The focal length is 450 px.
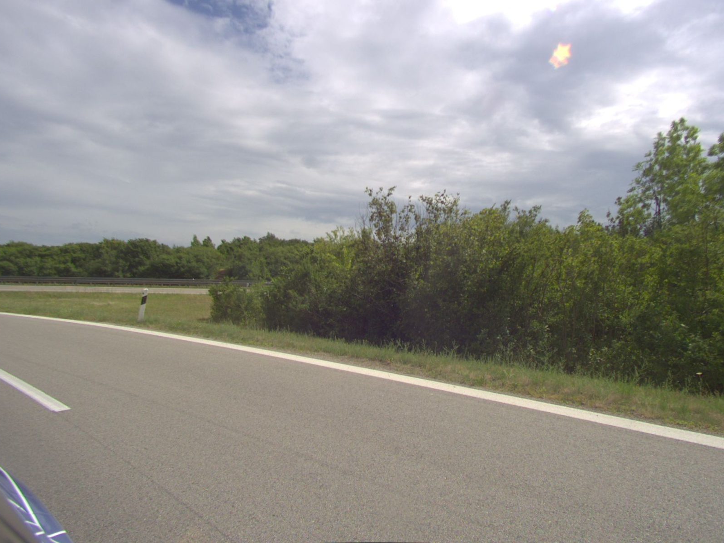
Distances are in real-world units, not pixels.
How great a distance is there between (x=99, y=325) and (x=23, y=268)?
68417 millimetres

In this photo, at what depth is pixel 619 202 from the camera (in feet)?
54.9

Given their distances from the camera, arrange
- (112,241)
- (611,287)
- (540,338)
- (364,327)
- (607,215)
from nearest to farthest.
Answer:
(611,287) → (540,338) → (364,327) → (607,215) → (112,241)

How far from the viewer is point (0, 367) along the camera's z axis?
25.2ft

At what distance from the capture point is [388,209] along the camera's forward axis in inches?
599

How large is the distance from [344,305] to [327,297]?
0.79 m

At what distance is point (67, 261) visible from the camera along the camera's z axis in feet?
230

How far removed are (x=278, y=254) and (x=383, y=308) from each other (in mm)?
62207

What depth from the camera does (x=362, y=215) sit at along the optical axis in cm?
1380

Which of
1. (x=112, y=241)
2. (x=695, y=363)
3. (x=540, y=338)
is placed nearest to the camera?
(x=695, y=363)

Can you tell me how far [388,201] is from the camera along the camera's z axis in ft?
48.7

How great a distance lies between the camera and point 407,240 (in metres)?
13.6

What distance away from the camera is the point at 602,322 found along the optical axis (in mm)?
11775

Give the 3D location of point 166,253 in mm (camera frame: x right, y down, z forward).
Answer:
(-32472, -2988, 76443)

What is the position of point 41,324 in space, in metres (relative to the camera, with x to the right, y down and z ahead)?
(-9.98, 1.61, 14.49)

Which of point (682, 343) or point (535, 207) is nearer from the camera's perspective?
point (682, 343)

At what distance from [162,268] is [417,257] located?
61.8 metres

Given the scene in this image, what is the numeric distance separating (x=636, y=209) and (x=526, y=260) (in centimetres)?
706

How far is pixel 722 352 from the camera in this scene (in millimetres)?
8509

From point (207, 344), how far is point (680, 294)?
10.6 m

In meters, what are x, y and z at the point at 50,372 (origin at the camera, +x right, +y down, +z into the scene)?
(-4.87, 1.54, 7.25)

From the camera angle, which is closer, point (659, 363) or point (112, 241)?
point (659, 363)

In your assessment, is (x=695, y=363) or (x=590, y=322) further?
(x=590, y=322)
